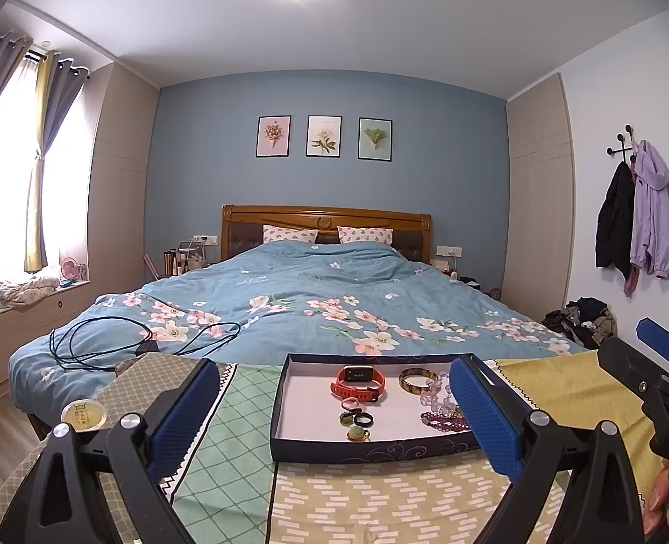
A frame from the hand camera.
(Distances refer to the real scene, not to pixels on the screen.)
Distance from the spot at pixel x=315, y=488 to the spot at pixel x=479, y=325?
Around 3.0ft, point to point.
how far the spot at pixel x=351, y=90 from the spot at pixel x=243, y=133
Best guess: 3.5ft.
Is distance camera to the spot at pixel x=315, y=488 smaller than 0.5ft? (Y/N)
N
